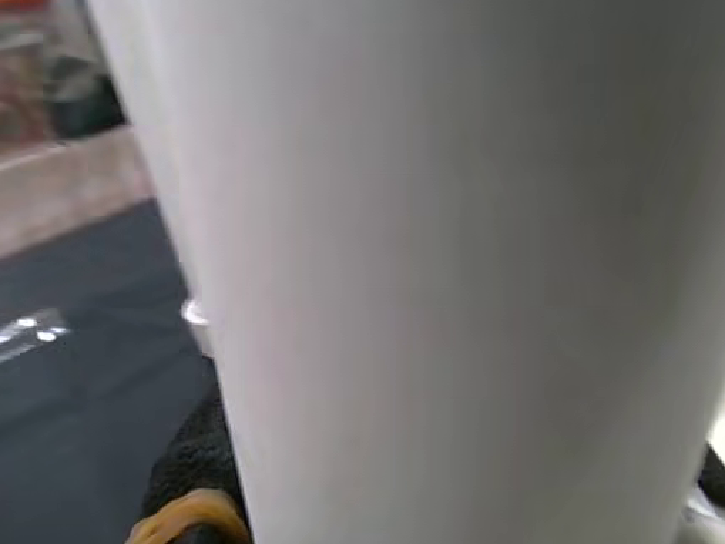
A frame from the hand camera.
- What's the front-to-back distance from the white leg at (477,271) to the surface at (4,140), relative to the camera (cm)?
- roughly 92.6cm
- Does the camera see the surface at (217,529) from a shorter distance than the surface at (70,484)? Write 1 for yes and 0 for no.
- 1
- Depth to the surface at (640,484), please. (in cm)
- roughly 5.6cm
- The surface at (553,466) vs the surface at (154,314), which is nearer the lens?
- the surface at (553,466)
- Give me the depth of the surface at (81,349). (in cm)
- roughly 39.0cm
